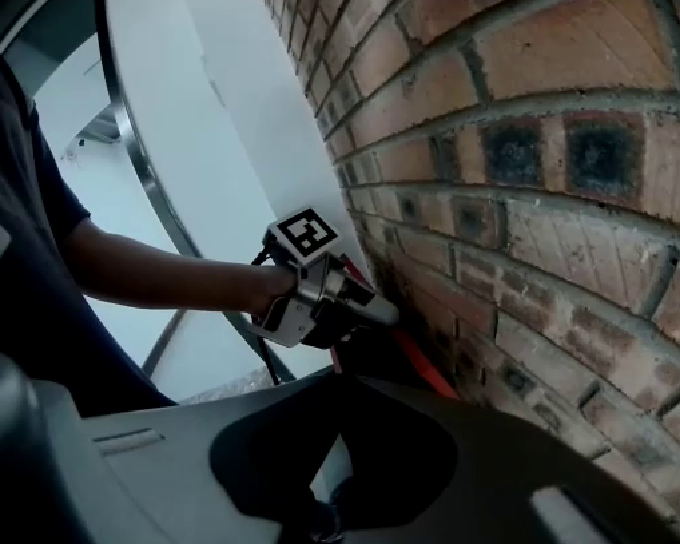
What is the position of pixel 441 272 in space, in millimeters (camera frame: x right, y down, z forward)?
(137, 0, 258)

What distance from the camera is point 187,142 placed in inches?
19.20

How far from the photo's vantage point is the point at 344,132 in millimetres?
324

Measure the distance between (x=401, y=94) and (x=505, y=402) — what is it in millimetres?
409

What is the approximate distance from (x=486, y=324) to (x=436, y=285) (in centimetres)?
9.5

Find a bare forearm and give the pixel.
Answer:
[164,277]

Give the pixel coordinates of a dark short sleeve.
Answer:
(18, 141)

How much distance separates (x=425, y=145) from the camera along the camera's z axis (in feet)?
0.576

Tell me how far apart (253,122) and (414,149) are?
0.399 metres

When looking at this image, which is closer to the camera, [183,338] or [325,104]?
[325,104]

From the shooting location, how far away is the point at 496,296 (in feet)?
0.578

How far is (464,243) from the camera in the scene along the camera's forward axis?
0.193 meters

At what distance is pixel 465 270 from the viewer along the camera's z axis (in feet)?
0.684

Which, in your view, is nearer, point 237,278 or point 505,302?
point 505,302

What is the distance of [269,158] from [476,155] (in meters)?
0.438

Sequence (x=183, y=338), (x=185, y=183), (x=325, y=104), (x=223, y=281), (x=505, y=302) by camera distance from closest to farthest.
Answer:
(x=505, y=302), (x=223, y=281), (x=325, y=104), (x=185, y=183), (x=183, y=338)

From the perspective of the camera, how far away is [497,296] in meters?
0.175

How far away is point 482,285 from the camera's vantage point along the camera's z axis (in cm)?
19.0

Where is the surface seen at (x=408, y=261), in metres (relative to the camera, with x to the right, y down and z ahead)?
(0.117, -0.019, 0.340)
